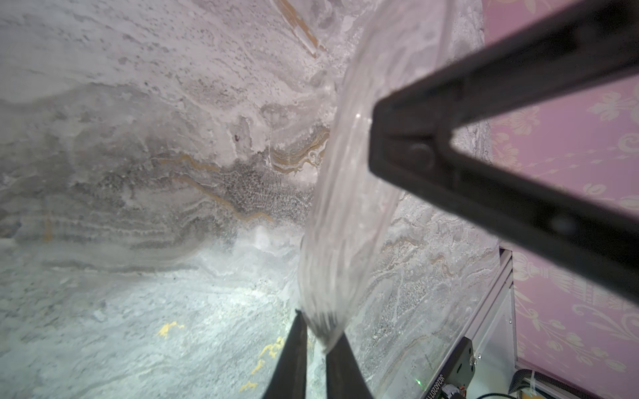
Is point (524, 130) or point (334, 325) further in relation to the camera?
point (524, 130)

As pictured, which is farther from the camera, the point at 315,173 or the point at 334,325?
the point at 315,173

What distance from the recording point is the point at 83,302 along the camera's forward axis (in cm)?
10.2

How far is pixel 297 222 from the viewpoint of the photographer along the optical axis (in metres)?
0.16

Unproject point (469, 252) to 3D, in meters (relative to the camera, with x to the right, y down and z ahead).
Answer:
(0.228, 0.080, 0.336)

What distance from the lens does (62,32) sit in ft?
0.31

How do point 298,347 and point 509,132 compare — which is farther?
point 509,132

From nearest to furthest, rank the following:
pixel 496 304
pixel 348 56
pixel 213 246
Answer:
1. pixel 213 246
2. pixel 348 56
3. pixel 496 304

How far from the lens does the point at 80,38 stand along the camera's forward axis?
9.6cm

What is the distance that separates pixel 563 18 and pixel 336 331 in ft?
0.29

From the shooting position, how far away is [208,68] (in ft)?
0.41

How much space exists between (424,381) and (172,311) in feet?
1.03

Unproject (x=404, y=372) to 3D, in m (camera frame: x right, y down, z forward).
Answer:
(0.100, 0.190, 0.257)

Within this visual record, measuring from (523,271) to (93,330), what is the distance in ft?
2.08

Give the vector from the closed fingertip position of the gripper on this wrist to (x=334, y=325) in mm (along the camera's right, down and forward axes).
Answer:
(7, -7, -13)

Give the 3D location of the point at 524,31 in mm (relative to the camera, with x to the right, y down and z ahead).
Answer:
(32, -24, 34)

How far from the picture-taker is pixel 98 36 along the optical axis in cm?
9.9

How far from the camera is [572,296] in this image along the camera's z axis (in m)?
0.41

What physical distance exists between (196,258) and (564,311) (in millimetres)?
636

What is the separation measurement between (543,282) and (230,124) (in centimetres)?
60.7

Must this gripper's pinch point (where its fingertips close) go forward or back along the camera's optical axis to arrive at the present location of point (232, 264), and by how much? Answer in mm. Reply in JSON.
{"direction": "forward", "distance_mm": 45}

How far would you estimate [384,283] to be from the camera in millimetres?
227

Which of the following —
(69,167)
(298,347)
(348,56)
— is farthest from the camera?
(348,56)

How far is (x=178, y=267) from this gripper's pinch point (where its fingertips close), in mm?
82

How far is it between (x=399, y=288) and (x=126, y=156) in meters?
0.25

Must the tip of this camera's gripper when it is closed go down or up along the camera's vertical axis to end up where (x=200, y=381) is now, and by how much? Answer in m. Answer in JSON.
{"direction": "down", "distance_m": 0.052}

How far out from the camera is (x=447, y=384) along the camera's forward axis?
0.30m
